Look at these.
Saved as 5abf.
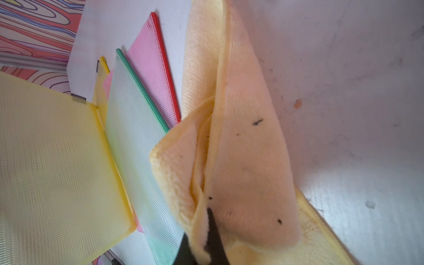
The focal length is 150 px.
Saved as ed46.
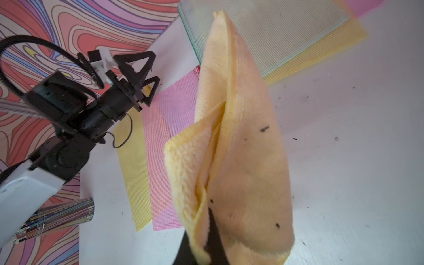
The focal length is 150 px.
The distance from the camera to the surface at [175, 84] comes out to 434 millimeters.
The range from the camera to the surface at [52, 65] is 510 millimeters.
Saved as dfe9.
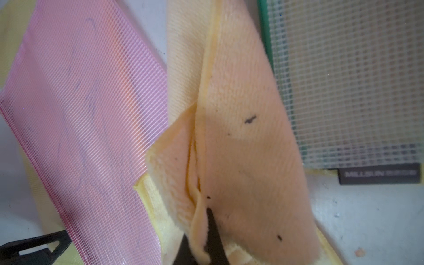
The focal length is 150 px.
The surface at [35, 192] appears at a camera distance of 225 millimeters.
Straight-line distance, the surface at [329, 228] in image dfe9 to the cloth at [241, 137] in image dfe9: 94 millimeters.
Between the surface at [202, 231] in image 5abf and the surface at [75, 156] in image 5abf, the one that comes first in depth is the surface at [202, 231] in image 5abf.
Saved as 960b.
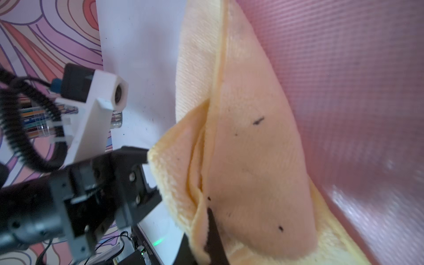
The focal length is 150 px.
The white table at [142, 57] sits 257 millimeters from the camera.
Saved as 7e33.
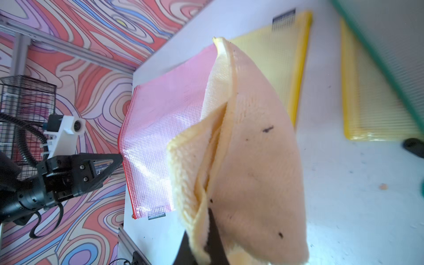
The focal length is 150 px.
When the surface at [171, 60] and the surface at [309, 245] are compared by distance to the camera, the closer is the surface at [309, 245].
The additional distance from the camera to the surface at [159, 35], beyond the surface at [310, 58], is 321 millimeters.
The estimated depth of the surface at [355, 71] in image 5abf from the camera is 98 millimeters.
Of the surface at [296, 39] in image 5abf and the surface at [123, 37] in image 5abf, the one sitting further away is the surface at [123, 37] in image 5abf.
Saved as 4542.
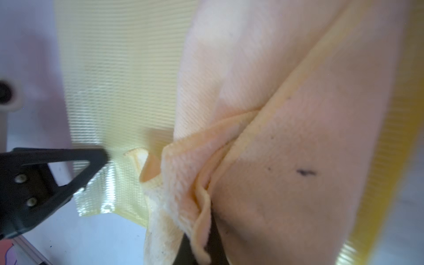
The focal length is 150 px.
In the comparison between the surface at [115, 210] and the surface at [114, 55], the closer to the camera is the surface at [114, 55].
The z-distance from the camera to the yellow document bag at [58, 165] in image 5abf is 272 millimeters.
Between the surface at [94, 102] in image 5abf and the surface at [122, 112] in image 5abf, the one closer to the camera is the surface at [122, 112] in image 5abf.
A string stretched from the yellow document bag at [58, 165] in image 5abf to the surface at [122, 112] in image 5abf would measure 142 millimeters.
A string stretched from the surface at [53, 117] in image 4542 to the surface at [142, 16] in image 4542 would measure 171 millimeters.
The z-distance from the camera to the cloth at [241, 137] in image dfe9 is 83 millimeters.
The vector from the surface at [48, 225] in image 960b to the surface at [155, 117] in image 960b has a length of 167 millimeters.
